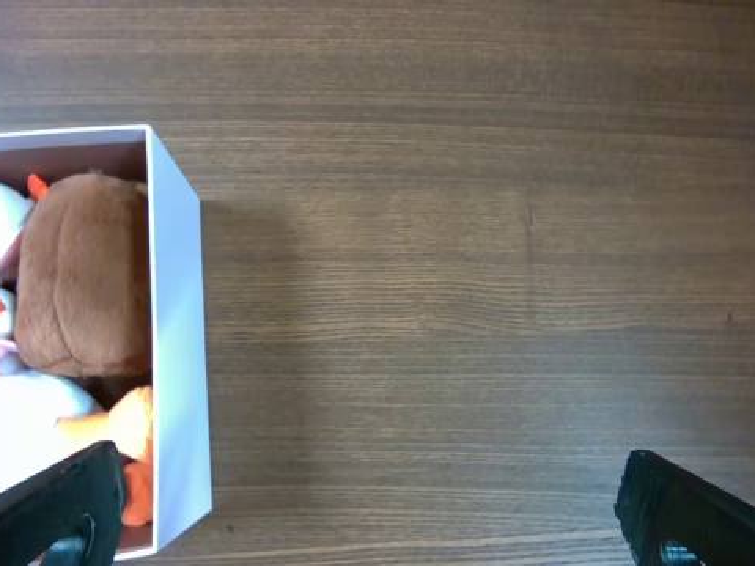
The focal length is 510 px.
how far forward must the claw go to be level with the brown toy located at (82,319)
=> 131 millimeters.
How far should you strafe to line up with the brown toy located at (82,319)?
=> 137 millimeters left.
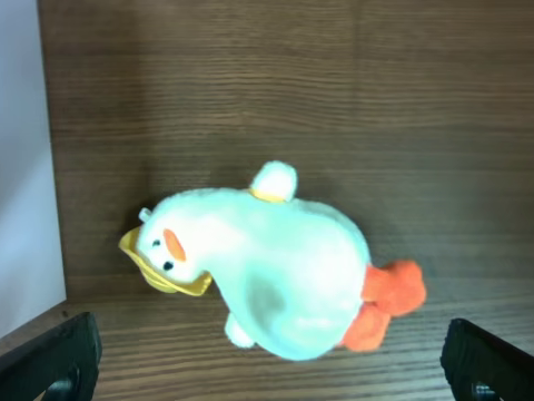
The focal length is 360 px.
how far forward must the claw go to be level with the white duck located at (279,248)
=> 69 millimeters.
